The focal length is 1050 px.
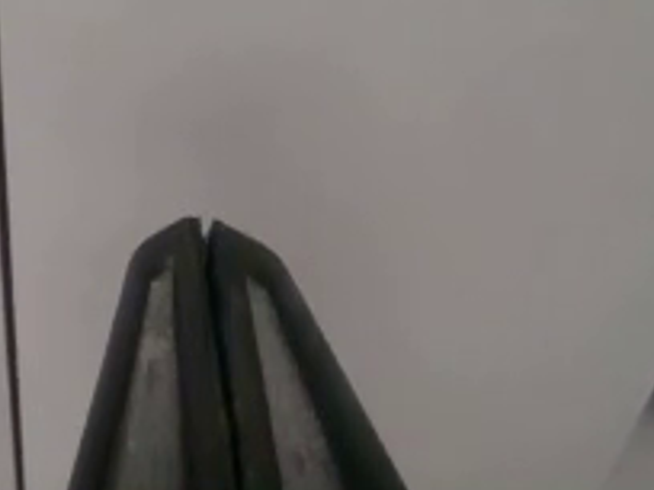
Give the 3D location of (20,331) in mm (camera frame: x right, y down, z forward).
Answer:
(-96, 27, 319)

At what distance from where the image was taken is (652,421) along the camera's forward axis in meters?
0.65

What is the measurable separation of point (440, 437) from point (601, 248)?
94 millimetres

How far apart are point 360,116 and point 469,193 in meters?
0.04

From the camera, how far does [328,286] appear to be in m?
0.33

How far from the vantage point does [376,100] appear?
0.961ft

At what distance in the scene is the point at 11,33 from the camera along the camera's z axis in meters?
0.26

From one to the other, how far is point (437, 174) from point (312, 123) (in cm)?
4.2

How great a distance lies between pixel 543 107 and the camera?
1.003 feet

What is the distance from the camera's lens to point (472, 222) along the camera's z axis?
1.074 feet

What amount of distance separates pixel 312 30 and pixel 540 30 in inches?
2.32

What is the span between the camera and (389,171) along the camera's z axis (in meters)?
0.31

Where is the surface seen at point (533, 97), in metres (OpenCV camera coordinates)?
(0.053, -0.039, 0.303)

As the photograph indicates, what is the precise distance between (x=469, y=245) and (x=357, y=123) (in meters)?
0.06

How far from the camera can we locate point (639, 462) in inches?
24.61

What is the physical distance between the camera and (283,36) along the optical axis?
0.28m

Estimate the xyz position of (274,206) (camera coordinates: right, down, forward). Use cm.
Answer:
(-1.6, -1.1, 30.8)

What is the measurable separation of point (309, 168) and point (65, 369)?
105 millimetres
